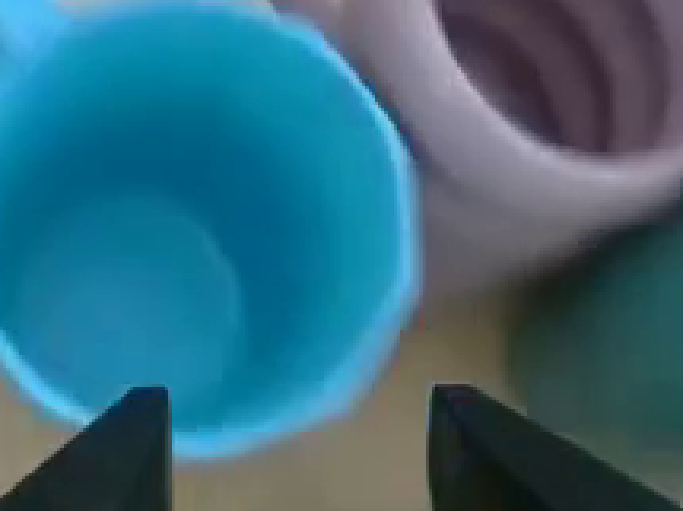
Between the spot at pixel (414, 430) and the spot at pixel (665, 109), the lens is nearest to the spot at pixel (665, 109).
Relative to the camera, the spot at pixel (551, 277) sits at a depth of 29.9 centimetres.
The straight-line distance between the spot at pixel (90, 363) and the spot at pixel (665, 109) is 15.2 centimetres.
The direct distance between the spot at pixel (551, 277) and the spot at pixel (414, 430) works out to 15.9 centimetres.
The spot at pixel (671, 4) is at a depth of 25.2 centimetres.
